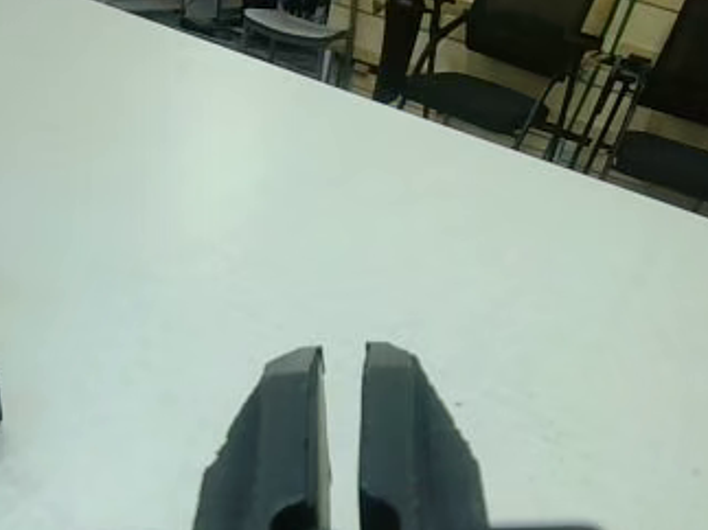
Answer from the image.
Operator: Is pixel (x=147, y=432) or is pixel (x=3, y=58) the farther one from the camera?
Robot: pixel (x=3, y=58)
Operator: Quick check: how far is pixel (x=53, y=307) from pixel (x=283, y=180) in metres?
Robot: 0.206 m
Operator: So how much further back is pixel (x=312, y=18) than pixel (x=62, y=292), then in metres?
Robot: 2.772 m
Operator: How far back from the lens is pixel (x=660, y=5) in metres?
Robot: 2.490 m
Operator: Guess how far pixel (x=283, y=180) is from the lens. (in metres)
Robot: 0.445 m
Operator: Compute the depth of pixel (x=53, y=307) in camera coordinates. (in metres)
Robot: 0.268 m
